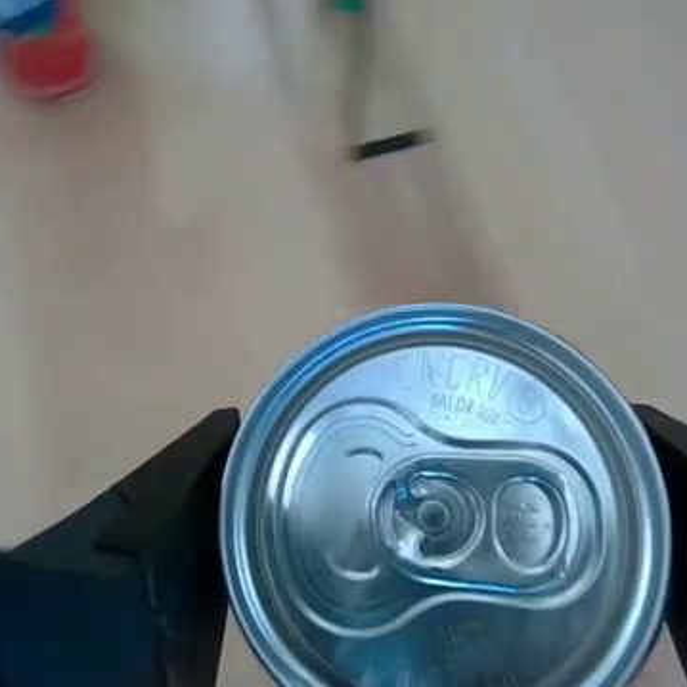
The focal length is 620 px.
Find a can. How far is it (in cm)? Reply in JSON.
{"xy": [448, 540], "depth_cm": 7.2}
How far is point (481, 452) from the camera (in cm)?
7.4
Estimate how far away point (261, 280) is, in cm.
39.8
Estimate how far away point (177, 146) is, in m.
0.43
